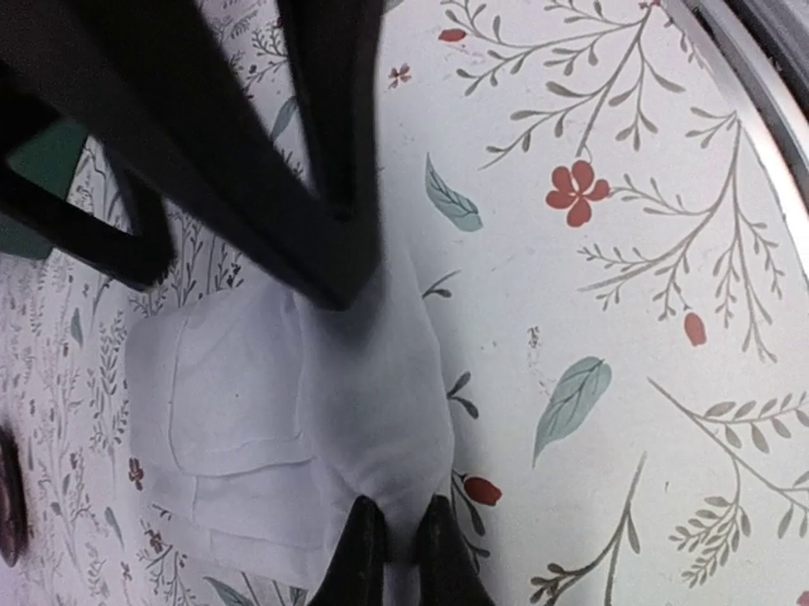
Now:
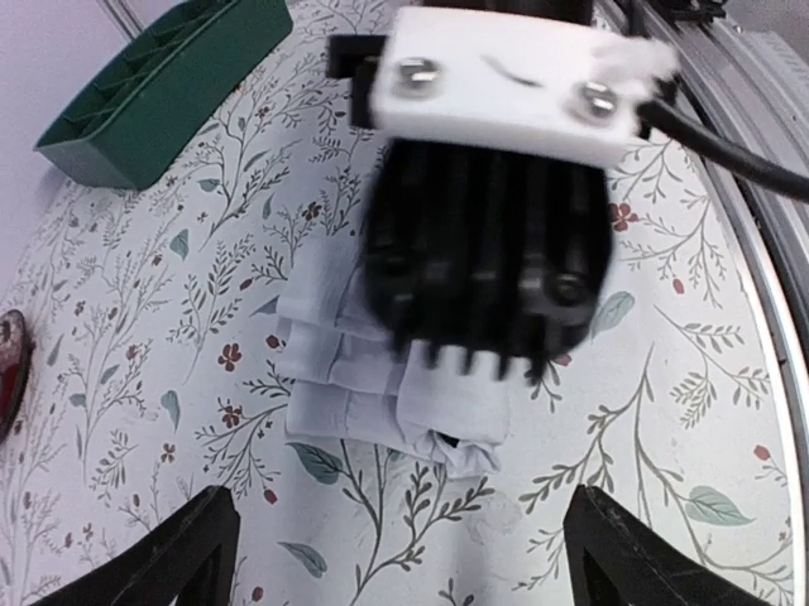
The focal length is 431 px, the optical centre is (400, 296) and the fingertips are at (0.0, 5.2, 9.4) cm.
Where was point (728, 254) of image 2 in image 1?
[786, 235]
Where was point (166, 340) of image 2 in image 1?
[90, 449]
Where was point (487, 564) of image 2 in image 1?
out of view
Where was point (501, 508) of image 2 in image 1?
out of view
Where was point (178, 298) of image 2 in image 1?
[87, 399]
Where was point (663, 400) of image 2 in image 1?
[655, 551]
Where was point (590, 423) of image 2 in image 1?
[535, 589]
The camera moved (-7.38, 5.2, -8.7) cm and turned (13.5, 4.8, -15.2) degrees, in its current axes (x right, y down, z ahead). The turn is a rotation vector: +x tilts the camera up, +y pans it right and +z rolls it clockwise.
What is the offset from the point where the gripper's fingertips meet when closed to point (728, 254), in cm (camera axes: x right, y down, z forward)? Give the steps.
In image 1: (786, 235)
Lens distortion: too large to triangulate
Estimated depth ≈ 17.4 cm
Right of the camera ≈ 16.6 cm
Down from the camera ≈ -2.1 cm
From the fingertips = (right, down, depth) - fingertips = (16.6, -2.1, 17.4) - (0.0, 5.2, 9.4) = (16.6, -7.3, 8.0) cm
Between the fingers? no
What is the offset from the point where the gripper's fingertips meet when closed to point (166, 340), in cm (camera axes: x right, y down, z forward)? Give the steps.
In image 1: (90, 449)
Lens distortion: too large to triangulate
Estimated depth ≈ 25.2 cm
Right of the camera ≈ -15.3 cm
Down from the camera ≈ 2.8 cm
From the fingertips = (right, down, depth) - fingertips = (-15.3, 2.8, 25.2) - (0.0, 5.2, 9.4) = (-15.3, -2.4, 15.8) cm
Between the fingers? no
